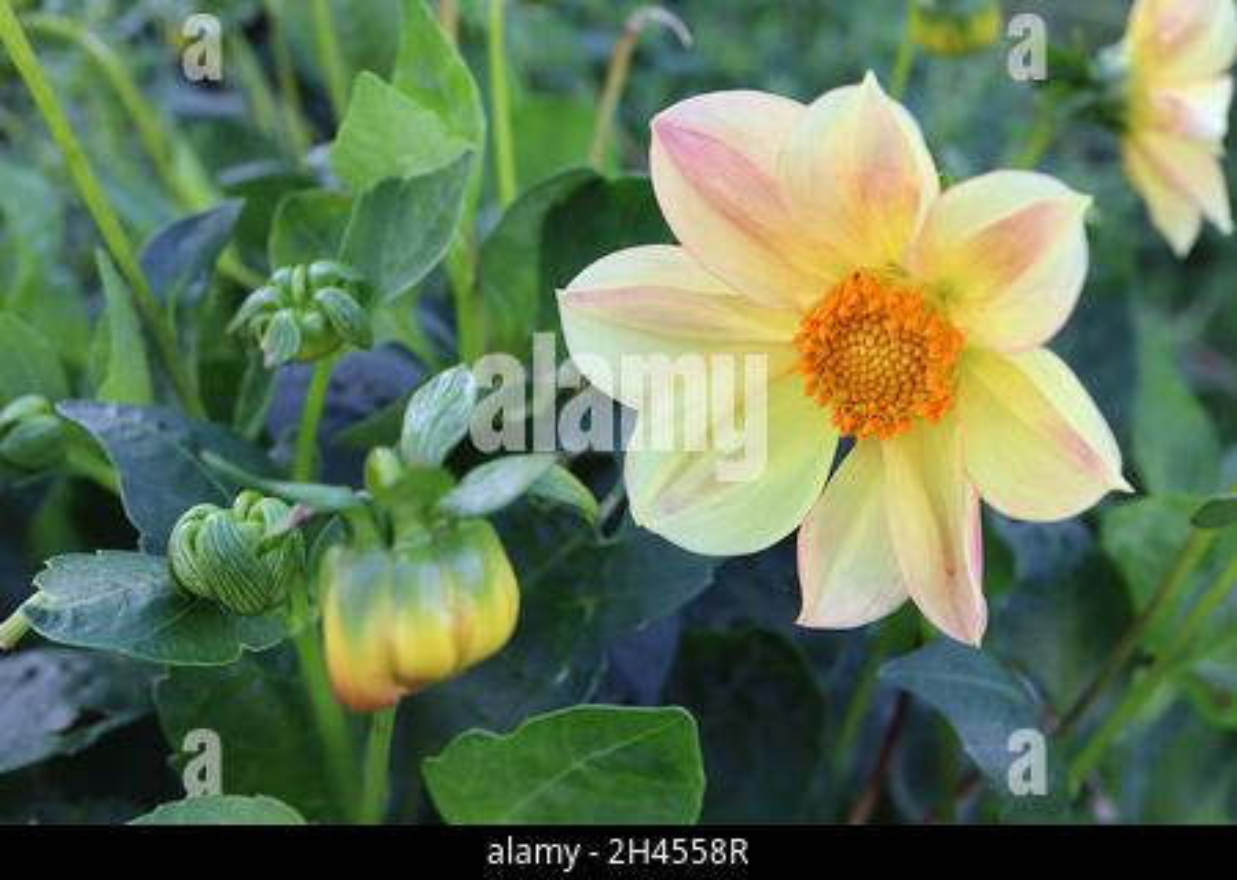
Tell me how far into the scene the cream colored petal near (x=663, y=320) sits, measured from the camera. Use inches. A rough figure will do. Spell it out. Eighteen inches.
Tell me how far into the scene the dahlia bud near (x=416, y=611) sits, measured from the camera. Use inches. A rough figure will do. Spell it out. Sixteen inches.
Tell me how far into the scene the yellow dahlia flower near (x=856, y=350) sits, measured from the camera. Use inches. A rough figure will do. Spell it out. Nineteen inches.
